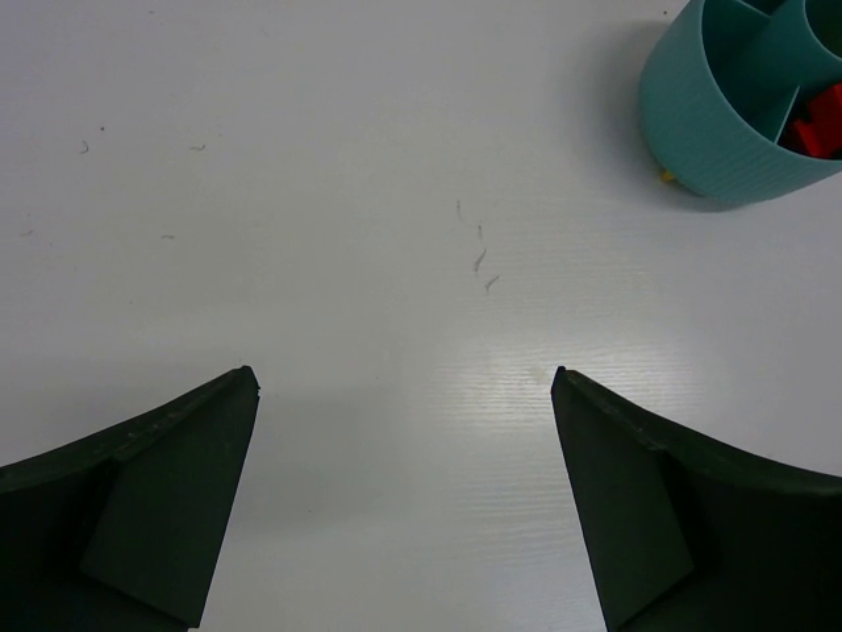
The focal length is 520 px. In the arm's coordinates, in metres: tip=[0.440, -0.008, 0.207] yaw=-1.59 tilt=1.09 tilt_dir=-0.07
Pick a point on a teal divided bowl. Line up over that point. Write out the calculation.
Teal divided bowl: at (715, 141)
Going straight down, the gripper lands at: (386, 409)
Offset right in the picture ≈ 0.197 m
Offset up in the picture ≈ 0.157 m
Picture right, in the arm's axes = (cos(yaw), sin(yaw)) = (cos(-1.59), sin(-1.59)) = (-0.019, -1.000)
Picture up, in the arm's axes = (-sin(yaw), cos(yaw)) = (1.000, -0.019)
Move = offset right × picture right + offset up × picture up = 0.197 × (-0.019, -1.000) + 0.157 × (1.000, -0.019) = (0.153, -0.200) m
Goal = tip + move = (0.440, -0.008) + (0.153, -0.200) = (0.593, -0.208) m
Distance to move = √(0.153² + (-0.200)²) = 0.252 m
Lined up to begin with (within 0.02 m)? 0.252 ≥ 0.02, so no
